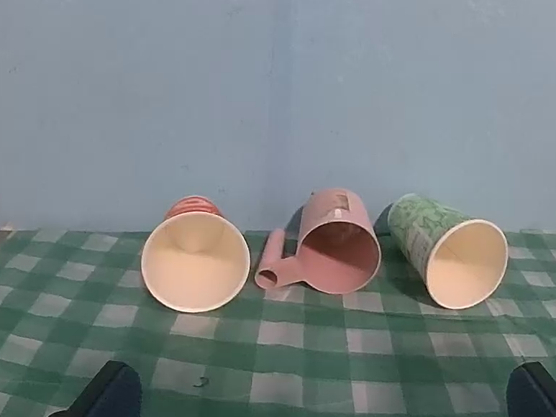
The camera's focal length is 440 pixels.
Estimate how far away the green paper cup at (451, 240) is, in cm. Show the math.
True size ~ 11.9 cm
Edges: (422, 196), (488, 296)
Size in the image = sqrt((488 - 422)**2 + (296 - 196)**2) = 120 px
Depth = focal length * true size / size in the image = 440 * 11.9 / 120 = 43.6 cm
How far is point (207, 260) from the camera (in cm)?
39.2
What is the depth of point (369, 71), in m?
0.432
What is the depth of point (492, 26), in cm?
41.9
